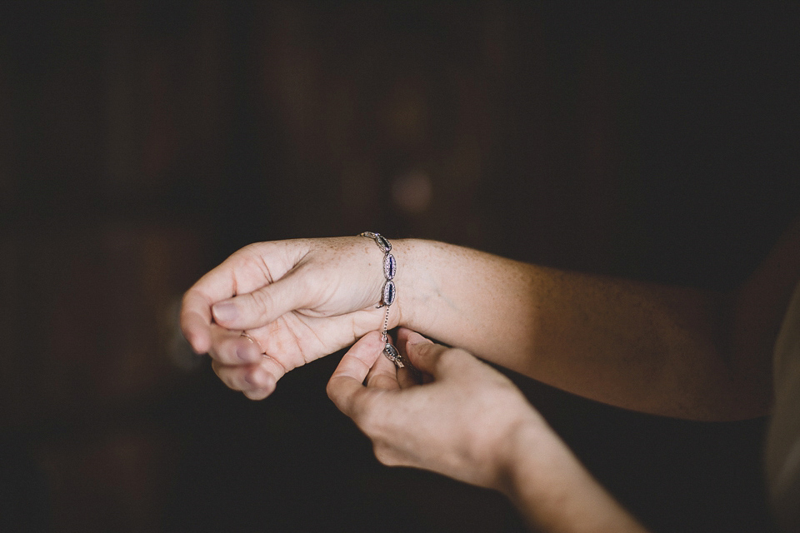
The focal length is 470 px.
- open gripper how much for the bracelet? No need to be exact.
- 0.01 metres
